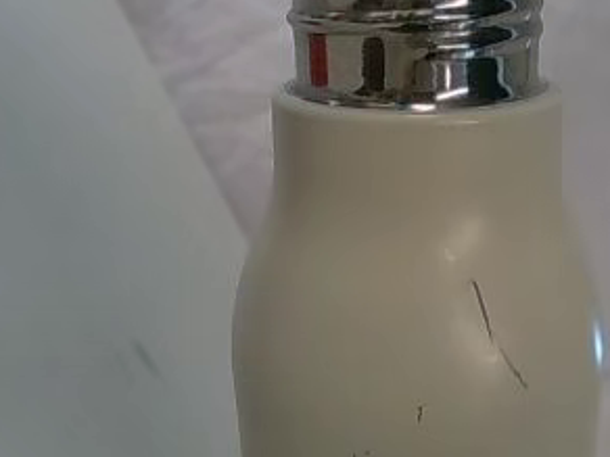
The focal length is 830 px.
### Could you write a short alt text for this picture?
Close-up of a scuffed cream bottle with a shiny metal neck.

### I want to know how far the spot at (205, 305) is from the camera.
Seen from the camera, the spot at (205, 305) lies at a depth of 463 mm.

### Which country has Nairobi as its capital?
Kenya

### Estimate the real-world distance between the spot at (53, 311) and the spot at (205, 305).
The spot at (53, 311) and the spot at (205, 305) are 116 mm apart.

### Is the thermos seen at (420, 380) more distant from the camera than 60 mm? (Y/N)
Y

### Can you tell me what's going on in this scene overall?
A pale, smooth object shaped like a bottle fills much of the right side, topped by a shiny ridged metal section. A plain, pale bluish-grey surface takes up the left, and light, wrinkled material shows in the background.

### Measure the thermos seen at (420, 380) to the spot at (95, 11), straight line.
The 3D distance between the thermos seen at (420, 380) and the spot at (95, 11) comes to 495 mm.

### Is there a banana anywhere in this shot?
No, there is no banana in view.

